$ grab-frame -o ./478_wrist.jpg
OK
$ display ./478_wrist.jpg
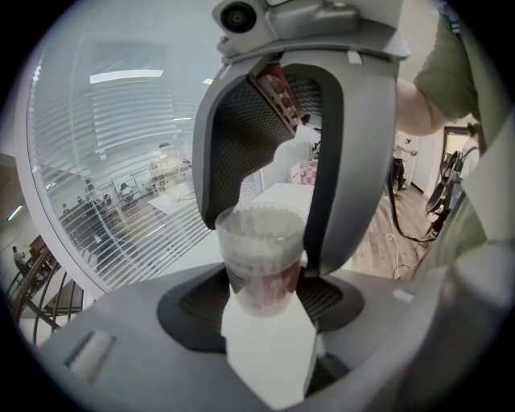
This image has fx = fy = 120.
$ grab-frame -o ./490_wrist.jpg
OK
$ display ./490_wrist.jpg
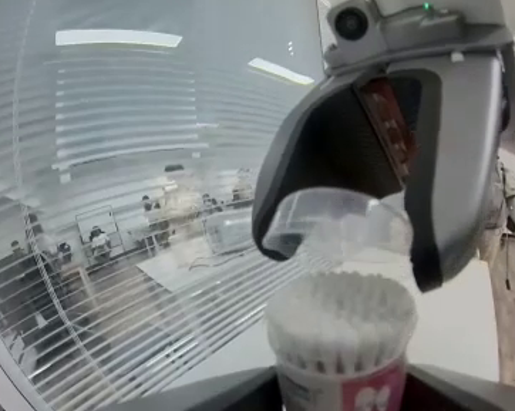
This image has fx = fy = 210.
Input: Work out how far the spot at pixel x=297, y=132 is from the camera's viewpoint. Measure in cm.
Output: 10.0 centimetres
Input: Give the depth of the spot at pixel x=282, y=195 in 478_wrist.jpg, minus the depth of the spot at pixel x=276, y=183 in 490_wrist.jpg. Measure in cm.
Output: 75.2 centimetres
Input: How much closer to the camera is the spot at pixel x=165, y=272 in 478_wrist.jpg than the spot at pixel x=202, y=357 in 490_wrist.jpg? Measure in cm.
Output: 9.0 centimetres
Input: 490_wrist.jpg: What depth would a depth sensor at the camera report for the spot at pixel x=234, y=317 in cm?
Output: 54.5 centimetres
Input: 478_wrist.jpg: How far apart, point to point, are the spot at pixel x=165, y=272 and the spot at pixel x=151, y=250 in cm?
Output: 10.5 centimetres
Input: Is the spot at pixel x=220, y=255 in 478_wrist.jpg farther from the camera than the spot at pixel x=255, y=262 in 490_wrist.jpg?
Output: no
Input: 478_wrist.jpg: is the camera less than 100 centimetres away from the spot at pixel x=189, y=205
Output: yes
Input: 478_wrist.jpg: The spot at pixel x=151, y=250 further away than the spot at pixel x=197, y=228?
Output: no
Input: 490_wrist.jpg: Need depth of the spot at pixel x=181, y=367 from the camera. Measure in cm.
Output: 42.8 centimetres
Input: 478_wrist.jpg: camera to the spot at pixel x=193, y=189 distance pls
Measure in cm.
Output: 50.4 centimetres
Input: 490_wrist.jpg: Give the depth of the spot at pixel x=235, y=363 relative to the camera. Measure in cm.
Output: 41.4 centimetres
